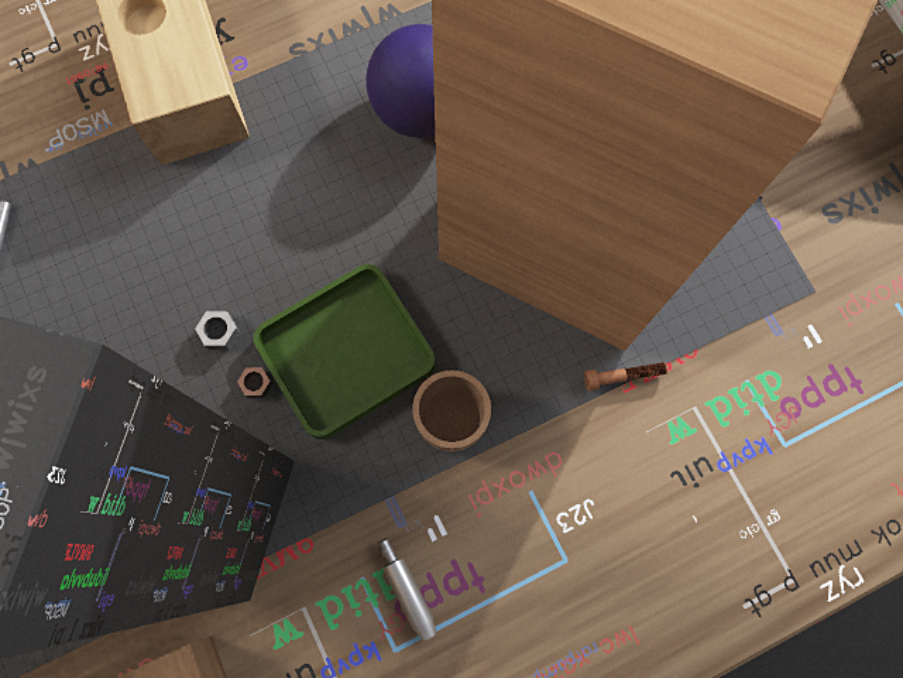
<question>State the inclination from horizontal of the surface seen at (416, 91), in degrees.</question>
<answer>About 39°.</answer>
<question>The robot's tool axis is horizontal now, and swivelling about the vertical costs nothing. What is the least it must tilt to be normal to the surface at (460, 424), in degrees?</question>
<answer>About 90°.</answer>
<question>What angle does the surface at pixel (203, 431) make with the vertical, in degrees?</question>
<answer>About 0°.</answer>
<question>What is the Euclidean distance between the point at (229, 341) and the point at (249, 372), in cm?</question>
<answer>About 1.8 cm.</answer>
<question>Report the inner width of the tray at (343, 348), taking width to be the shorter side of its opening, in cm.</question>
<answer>About 5.5 cm.</answer>
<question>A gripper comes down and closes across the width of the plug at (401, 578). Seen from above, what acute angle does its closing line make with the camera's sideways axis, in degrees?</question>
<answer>About 29°.</answer>
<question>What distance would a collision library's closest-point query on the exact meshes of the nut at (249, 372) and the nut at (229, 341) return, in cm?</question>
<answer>About 1.4 cm.</answer>
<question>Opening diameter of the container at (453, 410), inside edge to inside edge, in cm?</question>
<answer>About 2.8 cm.</answer>
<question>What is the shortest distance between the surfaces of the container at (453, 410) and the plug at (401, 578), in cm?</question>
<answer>About 4.4 cm.</answer>
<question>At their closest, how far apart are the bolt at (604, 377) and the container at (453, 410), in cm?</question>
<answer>About 4.8 cm.</answer>
